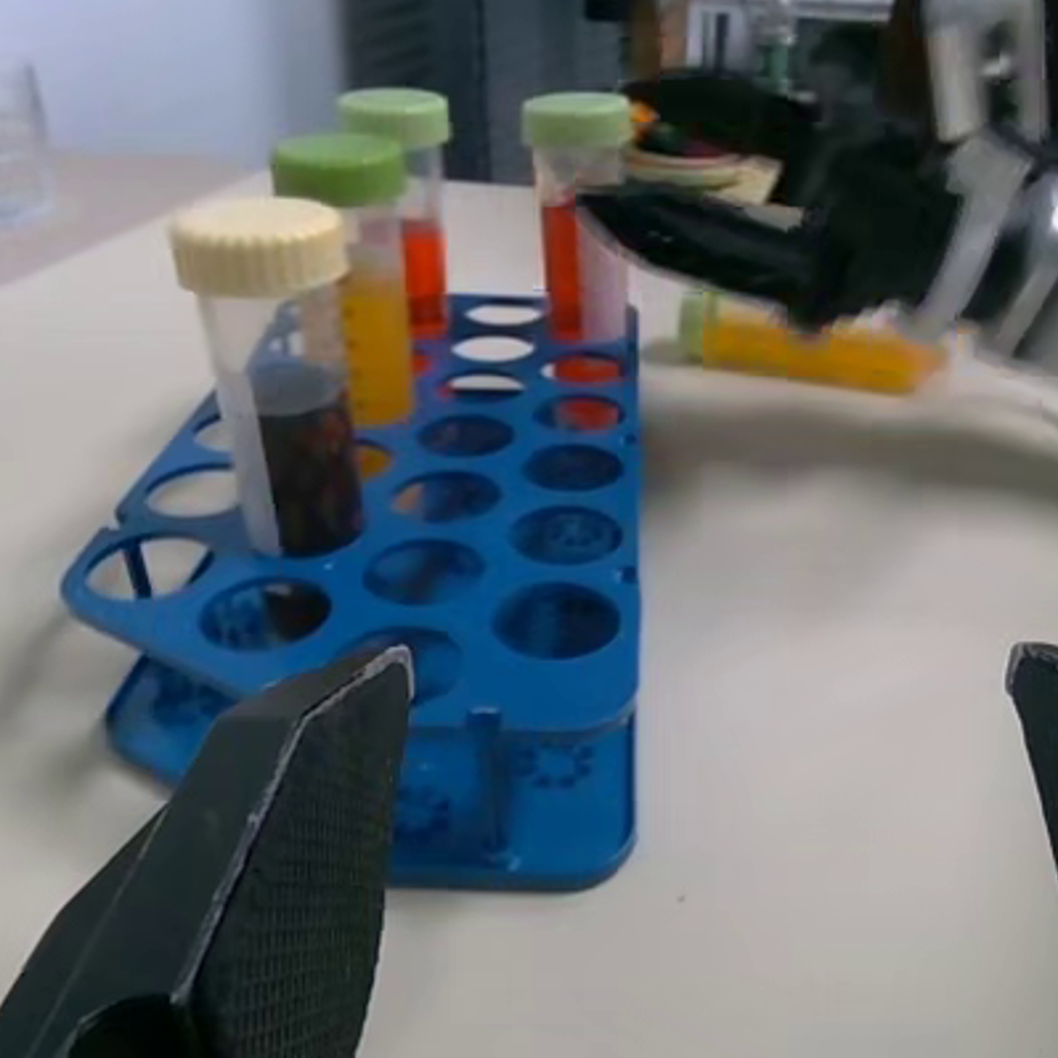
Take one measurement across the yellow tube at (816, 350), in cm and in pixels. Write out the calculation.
Actual size ≈ 11.0 cm
Edges: (681, 324), (928, 373)
Apparent size = √((928 - 681)² + (373 - 324)²) = 252 px
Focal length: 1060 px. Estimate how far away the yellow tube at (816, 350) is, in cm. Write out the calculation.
Distance = focal length × actual size / apparent size = 1060 × 11.0 / 252 = 46.3 cm
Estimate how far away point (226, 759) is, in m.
0.07
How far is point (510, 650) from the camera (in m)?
0.22
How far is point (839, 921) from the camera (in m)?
0.22
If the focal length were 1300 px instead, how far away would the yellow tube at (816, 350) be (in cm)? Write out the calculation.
Distance = focal length × actual size / apparent size = 1300 × 11.0 / 252 = 56.7 cm
